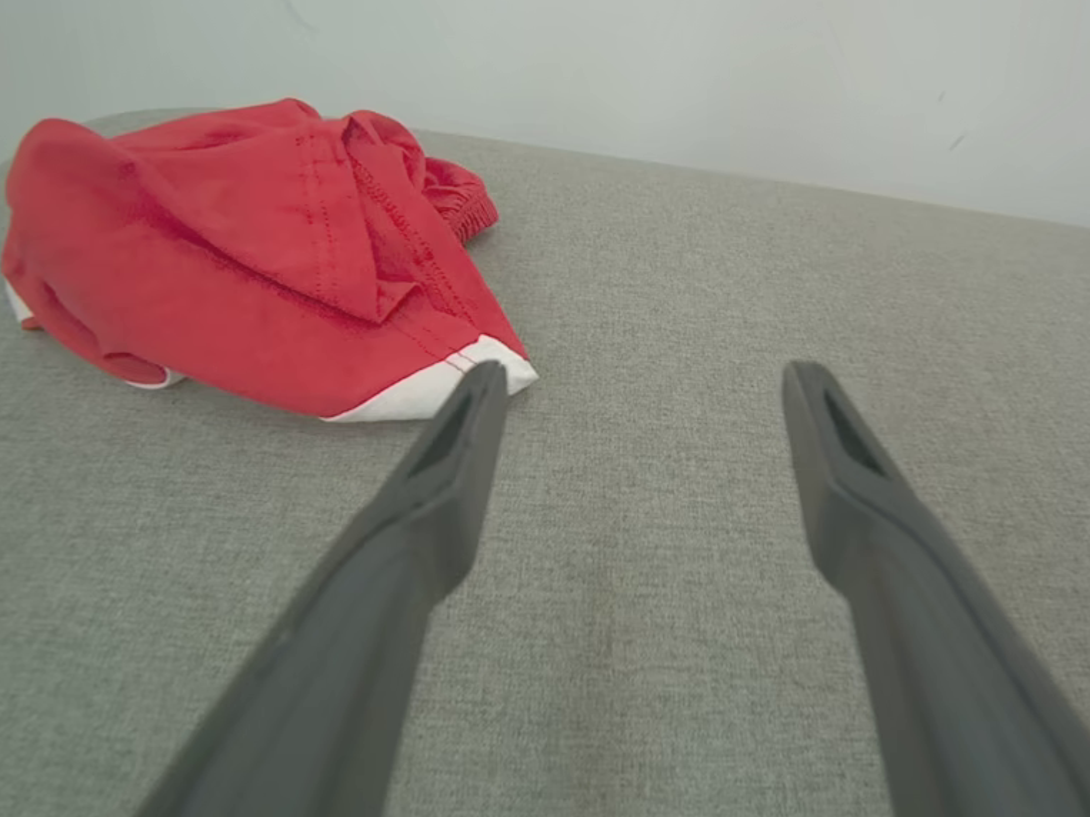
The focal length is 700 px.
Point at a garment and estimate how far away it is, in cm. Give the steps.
Location: (235, 256)
Edge pixels: (5, 276), (466, 253)
Size in pixels = √((466 − 5)² + (276 − 253)²) = 462 px
Physical size ≈ 14.9 cm
Depth = focal length × physical size / size in pixels = 700 × 14.9 / 462 = 22.6 cm
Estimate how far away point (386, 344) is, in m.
0.226
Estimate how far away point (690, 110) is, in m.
0.586
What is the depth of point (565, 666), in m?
0.179
